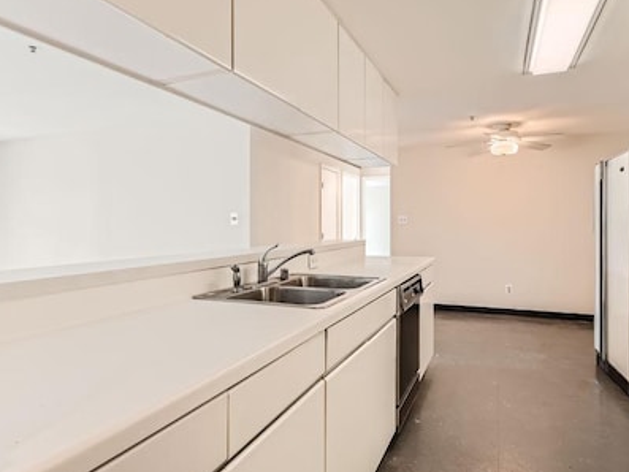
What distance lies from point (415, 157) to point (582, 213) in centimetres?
232

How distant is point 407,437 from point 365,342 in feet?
3.30

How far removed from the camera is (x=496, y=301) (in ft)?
19.0

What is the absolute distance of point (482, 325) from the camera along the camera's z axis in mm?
5128

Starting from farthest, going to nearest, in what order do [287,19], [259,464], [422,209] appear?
[422,209]
[287,19]
[259,464]

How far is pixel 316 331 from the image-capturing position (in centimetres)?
131

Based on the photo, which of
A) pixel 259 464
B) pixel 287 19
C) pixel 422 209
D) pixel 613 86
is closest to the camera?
pixel 259 464

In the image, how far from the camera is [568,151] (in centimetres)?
533

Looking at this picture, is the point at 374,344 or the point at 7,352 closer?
the point at 7,352

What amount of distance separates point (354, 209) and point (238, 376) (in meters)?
4.80

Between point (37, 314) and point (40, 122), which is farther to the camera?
point (40, 122)

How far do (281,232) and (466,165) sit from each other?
10.7 ft

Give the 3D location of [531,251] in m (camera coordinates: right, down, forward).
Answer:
(2.94, 0.20, 5.57)

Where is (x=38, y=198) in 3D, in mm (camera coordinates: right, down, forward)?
(-3364, -467, 5458)

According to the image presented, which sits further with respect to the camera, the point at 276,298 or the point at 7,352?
the point at 276,298

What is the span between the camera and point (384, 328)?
6.81 feet

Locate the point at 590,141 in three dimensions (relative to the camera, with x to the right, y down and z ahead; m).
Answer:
(3.55, -1.21, 5.22)

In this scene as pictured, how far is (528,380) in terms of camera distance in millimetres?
3282

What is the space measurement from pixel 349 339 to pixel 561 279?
4927 millimetres

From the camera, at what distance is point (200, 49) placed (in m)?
1.41

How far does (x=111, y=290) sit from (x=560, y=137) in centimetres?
567

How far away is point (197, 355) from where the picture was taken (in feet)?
3.27

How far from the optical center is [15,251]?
18.9 ft
